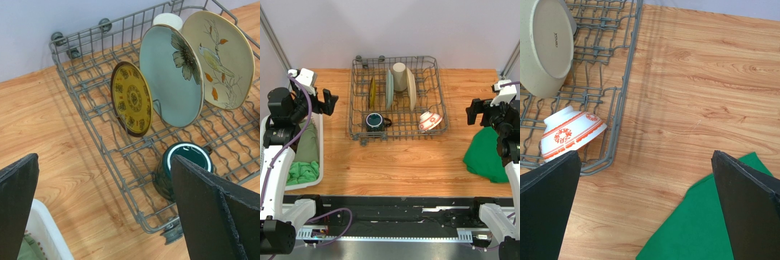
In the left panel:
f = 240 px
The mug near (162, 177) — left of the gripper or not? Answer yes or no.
No

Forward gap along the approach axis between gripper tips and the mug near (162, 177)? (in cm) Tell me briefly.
11.2 centimetres.

